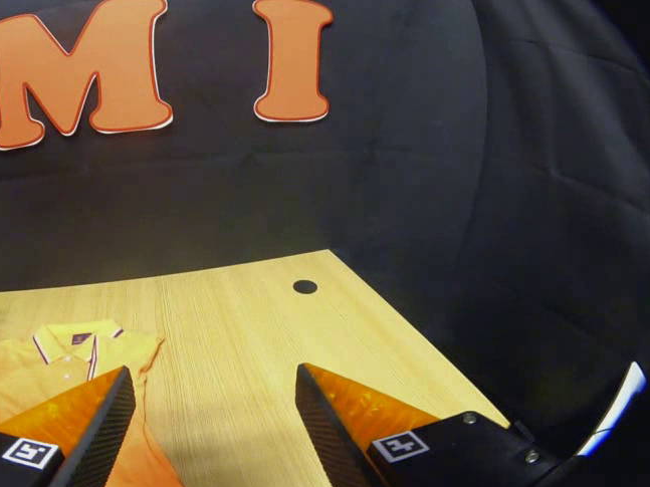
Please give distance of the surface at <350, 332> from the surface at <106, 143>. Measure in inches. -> 22.1 in.
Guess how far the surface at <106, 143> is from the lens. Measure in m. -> 0.437 m.
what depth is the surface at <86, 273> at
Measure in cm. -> 54.1 cm.
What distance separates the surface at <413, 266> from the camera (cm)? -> 93.3 cm.
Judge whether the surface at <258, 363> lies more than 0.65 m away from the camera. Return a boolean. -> False
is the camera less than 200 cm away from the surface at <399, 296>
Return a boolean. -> True
